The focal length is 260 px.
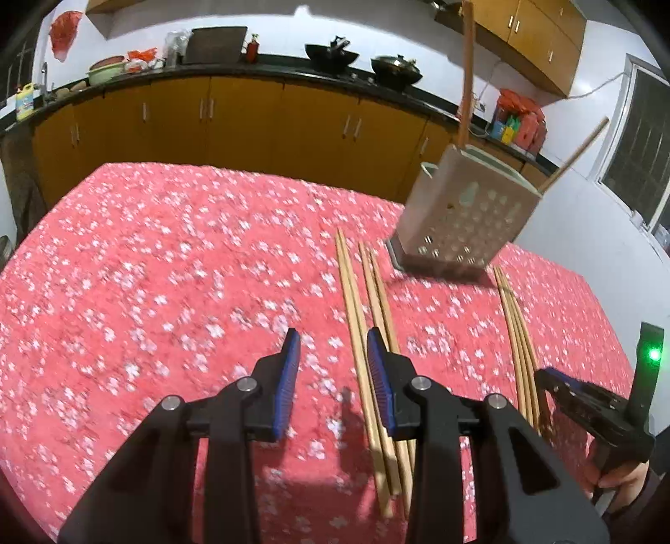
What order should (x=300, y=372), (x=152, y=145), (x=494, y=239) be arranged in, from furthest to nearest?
(x=152, y=145), (x=494, y=239), (x=300, y=372)

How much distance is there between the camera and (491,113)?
149.1 centimetres

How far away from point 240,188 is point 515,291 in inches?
16.39

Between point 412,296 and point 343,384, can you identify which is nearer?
point 343,384

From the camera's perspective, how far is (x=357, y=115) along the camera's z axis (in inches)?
43.53

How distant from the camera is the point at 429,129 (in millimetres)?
1157

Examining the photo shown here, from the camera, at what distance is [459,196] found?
0.672 ft

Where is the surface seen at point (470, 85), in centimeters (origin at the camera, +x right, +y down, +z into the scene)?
(9.8, -13.4, 12.8)

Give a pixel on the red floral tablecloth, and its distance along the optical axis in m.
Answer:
(147, 272), 0.185 m

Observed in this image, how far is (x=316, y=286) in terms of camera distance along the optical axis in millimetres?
227

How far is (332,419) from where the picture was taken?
148 mm

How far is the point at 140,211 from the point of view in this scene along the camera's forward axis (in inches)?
9.28

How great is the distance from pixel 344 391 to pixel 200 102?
140.3cm

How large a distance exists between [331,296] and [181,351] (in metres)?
0.131

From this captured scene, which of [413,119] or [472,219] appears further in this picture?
[413,119]

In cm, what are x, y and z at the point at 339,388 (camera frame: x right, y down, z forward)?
(0.4, 8.0, 16.5)

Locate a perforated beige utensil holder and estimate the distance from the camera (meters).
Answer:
(465, 222), 0.228 meters

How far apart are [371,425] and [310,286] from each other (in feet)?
0.416

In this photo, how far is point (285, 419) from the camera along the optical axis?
75 mm
